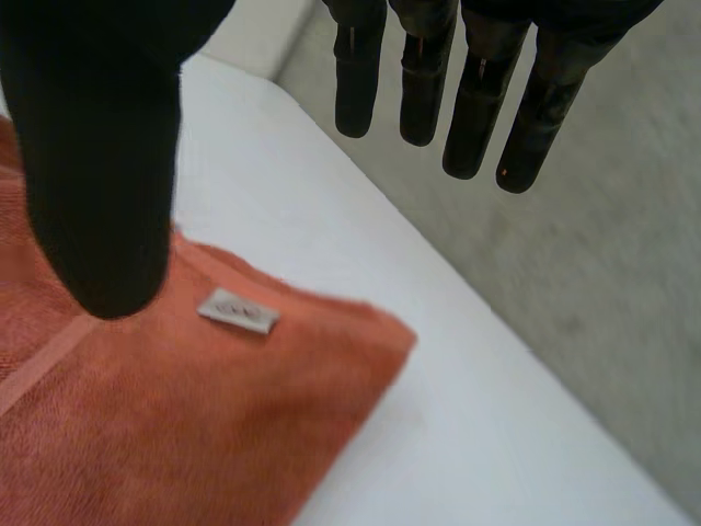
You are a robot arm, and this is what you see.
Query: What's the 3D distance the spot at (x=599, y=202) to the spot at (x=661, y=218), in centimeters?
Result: about 7.4 cm
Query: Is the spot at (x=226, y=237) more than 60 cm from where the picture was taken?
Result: no
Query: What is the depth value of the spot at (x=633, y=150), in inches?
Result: about 22.1 in
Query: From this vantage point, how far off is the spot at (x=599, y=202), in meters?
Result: about 0.588 m
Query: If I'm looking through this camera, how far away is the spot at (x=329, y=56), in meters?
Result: about 0.871 m
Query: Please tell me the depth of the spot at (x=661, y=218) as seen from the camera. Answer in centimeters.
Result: about 54.6 cm
